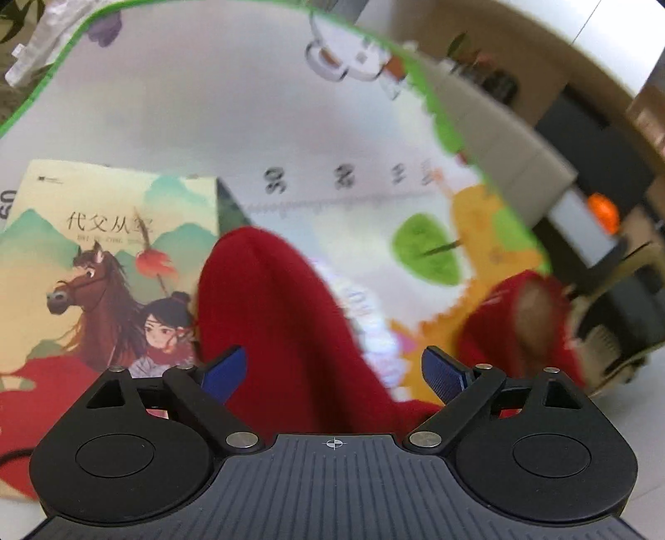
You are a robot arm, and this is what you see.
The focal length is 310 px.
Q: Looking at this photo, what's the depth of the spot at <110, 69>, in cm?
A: ~21.0 centimeters
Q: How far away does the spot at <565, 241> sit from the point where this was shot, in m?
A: ~1.080 meters
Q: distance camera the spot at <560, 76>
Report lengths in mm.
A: ~1118 millimeters
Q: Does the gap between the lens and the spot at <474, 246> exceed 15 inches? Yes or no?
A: Yes
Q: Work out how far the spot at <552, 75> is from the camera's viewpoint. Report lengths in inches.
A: ~45.1 inches
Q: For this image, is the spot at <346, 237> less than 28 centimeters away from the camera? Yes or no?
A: No
